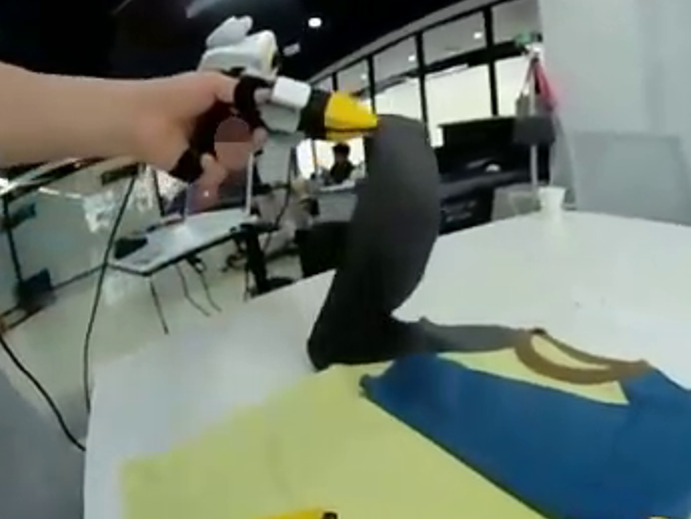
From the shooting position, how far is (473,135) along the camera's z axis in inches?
143.05

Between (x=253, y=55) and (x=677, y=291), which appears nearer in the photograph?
(x=253, y=55)

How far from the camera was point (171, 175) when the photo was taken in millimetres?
359

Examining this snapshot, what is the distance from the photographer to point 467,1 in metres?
3.521

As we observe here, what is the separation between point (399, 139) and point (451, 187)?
84.10 inches

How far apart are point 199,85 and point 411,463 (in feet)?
1.137

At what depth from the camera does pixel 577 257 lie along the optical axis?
65.0cm

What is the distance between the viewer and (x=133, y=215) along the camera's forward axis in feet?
18.516

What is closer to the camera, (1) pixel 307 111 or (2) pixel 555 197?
(1) pixel 307 111

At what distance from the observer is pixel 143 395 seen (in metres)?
0.483

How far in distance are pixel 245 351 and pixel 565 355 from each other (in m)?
0.391

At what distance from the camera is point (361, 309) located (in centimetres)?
41.7

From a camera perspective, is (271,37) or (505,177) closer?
(271,37)

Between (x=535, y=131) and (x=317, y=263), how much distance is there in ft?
5.529

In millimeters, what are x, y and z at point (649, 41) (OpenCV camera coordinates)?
(1658, -1447, 1843)

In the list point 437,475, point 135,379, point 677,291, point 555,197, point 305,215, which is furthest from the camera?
point 305,215

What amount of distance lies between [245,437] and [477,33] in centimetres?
427.6

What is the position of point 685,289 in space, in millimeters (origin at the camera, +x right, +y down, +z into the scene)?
(453, 26, 438)

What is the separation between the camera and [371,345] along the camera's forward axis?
45.1cm

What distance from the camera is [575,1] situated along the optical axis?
83.04 inches

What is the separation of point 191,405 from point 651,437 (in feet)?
1.449

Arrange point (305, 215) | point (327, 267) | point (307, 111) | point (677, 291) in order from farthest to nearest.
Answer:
point (305, 215) → point (327, 267) → point (677, 291) → point (307, 111)

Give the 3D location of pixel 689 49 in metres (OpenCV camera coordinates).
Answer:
(1.851, -1.399, 1.684)
